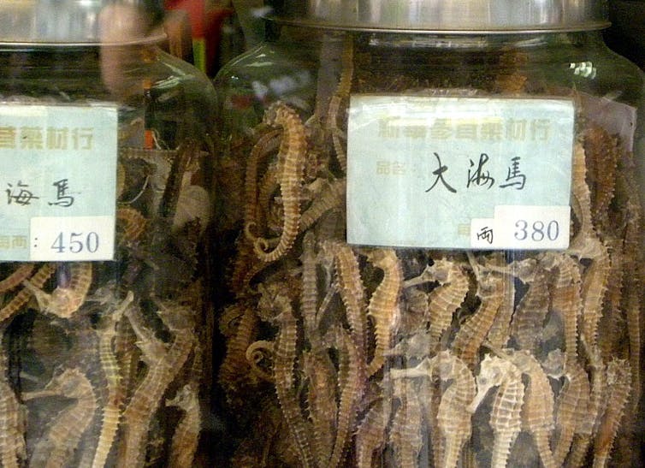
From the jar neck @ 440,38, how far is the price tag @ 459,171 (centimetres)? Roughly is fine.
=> 6 centimeters.
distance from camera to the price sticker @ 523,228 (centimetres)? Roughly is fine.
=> 66 centimeters.
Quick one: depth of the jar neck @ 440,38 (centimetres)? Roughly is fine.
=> 67 centimeters.
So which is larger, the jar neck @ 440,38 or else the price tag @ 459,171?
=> The jar neck.
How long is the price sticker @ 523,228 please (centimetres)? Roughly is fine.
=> 5 centimeters.
